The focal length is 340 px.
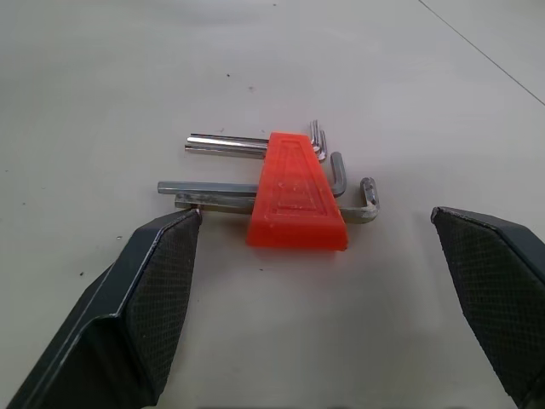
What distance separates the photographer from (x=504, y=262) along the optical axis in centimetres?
6.9

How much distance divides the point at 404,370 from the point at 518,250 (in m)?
0.039

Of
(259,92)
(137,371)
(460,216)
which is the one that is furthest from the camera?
(259,92)

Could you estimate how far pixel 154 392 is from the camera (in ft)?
0.217

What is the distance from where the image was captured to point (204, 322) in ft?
0.281

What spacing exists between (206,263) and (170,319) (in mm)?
23

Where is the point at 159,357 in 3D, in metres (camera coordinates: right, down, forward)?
(-0.022, 0.032, 0.069)

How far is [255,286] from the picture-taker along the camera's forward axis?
0.095 m

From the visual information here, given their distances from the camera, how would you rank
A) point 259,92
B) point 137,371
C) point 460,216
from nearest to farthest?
point 137,371
point 460,216
point 259,92

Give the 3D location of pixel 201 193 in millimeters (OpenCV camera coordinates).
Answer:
(-21, -3, 108)

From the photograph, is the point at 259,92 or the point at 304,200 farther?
the point at 259,92

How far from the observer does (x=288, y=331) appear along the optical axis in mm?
88

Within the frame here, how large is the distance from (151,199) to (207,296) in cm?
3.6

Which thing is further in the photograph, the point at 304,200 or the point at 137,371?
the point at 304,200

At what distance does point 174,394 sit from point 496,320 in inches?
2.84

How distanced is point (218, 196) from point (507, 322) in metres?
0.081

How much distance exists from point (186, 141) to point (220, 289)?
0.193 ft

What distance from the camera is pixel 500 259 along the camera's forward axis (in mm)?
70

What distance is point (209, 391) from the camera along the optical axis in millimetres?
76

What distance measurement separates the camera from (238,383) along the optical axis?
7.8cm

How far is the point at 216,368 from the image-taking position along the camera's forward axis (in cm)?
8.0

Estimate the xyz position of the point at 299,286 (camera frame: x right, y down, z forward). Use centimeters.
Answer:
(0.9, 2.4, 9.7)

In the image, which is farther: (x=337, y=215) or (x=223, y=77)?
(x=223, y=77)
